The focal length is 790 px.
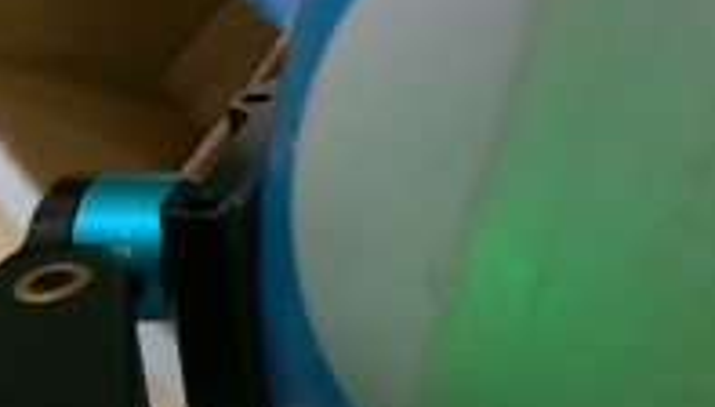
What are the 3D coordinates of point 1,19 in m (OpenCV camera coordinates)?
(-0.130, -0.068, 0.302)

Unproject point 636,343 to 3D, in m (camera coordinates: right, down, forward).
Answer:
(0.022, 0.011, 0.061)

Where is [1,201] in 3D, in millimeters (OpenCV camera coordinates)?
(-200, -3, 479)

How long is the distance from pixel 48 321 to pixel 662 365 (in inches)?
2.07

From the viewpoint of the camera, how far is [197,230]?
0.284 feet

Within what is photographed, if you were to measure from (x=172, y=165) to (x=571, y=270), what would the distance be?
330 millimetres

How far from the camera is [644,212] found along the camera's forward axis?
0.06 m

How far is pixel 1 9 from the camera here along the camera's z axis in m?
0.30

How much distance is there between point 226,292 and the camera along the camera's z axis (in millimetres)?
88

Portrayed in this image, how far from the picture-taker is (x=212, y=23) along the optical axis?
16.81 inches

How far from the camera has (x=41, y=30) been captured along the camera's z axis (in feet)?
1.07

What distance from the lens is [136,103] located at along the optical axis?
0.39m

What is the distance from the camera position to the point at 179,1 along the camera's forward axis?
1.277ft

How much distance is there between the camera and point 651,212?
59 millimetres
